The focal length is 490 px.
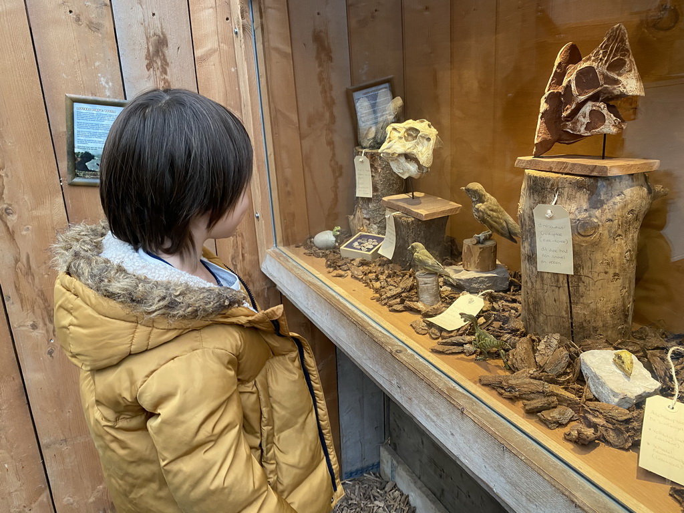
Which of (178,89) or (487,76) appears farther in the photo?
(487,76)

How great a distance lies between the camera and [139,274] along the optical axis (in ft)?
2.79

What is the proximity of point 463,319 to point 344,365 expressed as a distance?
1.12 metres

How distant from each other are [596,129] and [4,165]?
1.64 m

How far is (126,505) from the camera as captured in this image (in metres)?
0.99

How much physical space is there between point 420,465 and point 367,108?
1.41 meters

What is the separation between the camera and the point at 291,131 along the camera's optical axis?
1728 millimetres

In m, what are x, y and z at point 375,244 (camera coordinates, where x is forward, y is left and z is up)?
(1.68, -0.11, 0.04)

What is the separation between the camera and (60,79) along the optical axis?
5.01 ft

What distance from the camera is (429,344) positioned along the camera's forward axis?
42.6 inches

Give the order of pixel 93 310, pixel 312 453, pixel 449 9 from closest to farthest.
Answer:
pixel 93 310
pixel 312 453
pixel 449 9

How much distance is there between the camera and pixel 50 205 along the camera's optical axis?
1597mm

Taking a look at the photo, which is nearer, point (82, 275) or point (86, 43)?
point (82, 275)

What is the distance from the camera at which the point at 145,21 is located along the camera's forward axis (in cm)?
159

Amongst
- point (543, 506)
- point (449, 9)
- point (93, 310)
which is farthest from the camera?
point (449, 9)

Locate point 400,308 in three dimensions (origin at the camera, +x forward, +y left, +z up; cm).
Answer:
(128, -15, -14)

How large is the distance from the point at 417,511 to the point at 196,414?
5.12 feet

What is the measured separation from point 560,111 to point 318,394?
80 cm

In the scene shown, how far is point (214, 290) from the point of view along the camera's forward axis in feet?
2.77

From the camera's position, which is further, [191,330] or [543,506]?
[191,330]

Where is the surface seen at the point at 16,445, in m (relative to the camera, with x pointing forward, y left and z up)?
(1.71, 1.13, -0.66)

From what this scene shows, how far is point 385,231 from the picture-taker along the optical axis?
1658 mm

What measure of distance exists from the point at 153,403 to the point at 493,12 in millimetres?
1125
